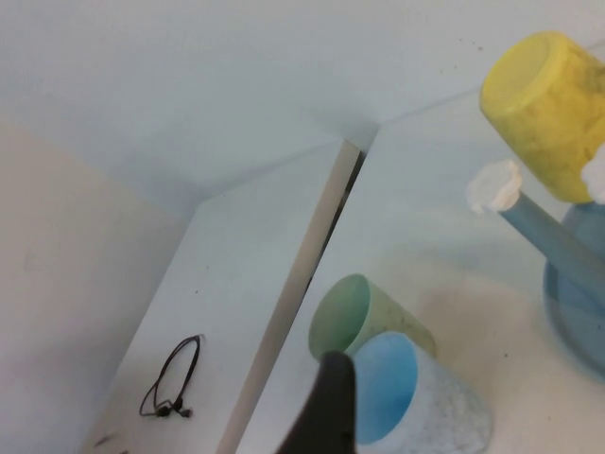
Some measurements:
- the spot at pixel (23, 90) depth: 32.8 in
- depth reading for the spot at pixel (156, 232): 42.1 in
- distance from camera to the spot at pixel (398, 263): 19.9 in
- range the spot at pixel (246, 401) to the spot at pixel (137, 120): 17.4 in
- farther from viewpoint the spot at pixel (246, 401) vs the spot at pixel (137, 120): The spot at pixel (137, 120)
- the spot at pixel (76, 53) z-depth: 28.4 in
